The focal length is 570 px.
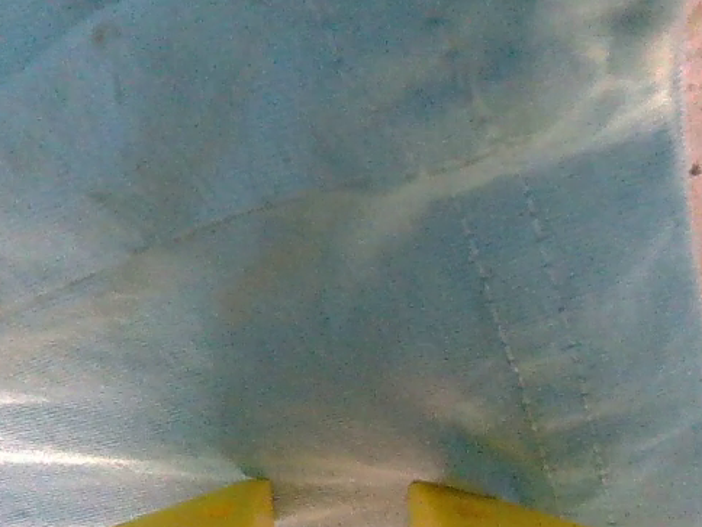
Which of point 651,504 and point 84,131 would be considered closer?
point 84,131

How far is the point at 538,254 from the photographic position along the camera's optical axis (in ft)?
0.214

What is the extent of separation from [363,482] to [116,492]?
0.045 metres

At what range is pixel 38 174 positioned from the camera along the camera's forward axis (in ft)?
0.214

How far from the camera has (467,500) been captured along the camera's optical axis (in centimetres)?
7.9

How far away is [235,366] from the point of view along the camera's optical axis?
0.079 meters

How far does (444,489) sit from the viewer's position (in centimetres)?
8.2

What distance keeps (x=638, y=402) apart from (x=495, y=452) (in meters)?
0.021

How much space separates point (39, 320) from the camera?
0.077m

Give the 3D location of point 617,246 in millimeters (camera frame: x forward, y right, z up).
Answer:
(64, 29, 2)

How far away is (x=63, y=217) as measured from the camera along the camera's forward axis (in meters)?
0.068

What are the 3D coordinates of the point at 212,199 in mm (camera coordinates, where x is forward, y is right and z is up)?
(65, -16, 7)

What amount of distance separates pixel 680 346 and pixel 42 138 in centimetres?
7.9

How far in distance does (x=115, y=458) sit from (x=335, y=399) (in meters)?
0.041

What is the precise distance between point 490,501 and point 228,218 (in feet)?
0.174

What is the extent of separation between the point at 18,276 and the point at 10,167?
16 millimetres

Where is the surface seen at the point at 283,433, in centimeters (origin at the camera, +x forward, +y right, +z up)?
(8.5, -1.0, -2.6)

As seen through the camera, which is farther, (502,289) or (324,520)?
(324,520)

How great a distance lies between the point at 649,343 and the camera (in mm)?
70

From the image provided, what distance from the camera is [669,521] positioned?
8.8cm
